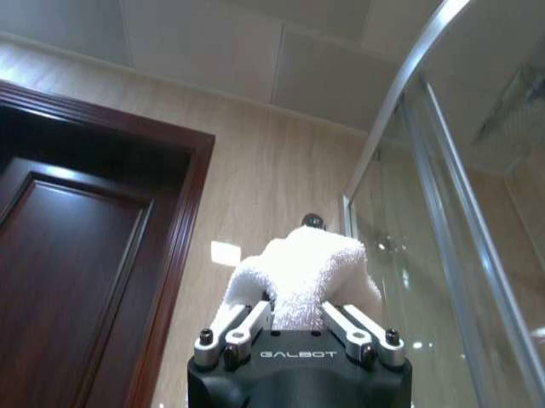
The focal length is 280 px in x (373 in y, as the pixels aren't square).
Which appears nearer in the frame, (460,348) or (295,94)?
(460,348)

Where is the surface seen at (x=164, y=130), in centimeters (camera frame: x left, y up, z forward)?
(41.6, 22.5, 105.2)

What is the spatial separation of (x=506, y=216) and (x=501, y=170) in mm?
194

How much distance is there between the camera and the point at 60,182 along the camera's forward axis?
3.300 feet

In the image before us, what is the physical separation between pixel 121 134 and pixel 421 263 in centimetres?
102.8

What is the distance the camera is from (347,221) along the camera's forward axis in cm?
100.0

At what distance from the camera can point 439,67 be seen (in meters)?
1.071

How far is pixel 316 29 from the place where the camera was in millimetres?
1031

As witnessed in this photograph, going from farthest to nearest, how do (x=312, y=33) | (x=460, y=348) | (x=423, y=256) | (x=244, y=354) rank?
(x=312, y=33), (x=423, y=256), (x=460, y=348), (x=244, y=354)

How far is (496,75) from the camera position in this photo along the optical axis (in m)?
1.071

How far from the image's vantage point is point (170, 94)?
1.176 meters

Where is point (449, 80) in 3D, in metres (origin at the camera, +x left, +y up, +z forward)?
(-0.696, 0.386, 1.097)

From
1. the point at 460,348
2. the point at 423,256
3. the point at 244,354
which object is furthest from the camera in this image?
the point at 423,256

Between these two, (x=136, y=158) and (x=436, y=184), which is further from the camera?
(x=136, y=158)

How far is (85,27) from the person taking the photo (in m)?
1.109

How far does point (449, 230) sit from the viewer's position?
52.5 cm

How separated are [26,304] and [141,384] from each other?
43.4cm

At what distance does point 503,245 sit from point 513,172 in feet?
1.142

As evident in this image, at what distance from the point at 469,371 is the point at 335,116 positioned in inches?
36.58

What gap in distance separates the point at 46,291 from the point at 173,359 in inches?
17.69

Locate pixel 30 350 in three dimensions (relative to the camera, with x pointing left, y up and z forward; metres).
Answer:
(0.677, -0.294, 0.767)

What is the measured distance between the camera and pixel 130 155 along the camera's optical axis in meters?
1.055

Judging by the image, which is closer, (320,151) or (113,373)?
(113,373)
